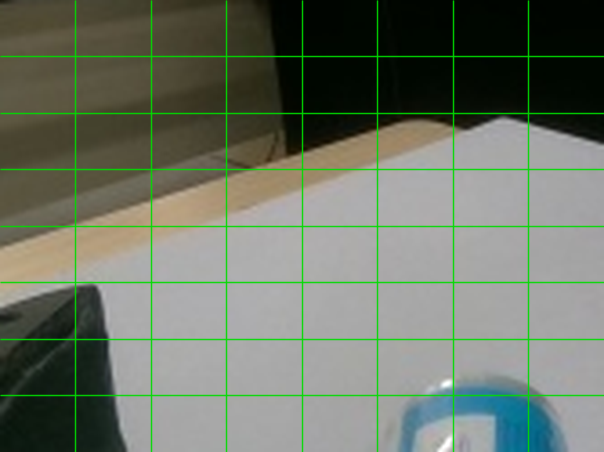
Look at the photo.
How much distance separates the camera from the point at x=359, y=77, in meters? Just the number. 1.28
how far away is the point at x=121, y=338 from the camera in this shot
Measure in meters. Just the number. 0.39
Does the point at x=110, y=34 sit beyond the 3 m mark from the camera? No.
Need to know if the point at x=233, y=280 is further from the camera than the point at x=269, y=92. No.
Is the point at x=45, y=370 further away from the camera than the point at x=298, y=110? No.
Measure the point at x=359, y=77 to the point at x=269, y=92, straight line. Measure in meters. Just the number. 0.73
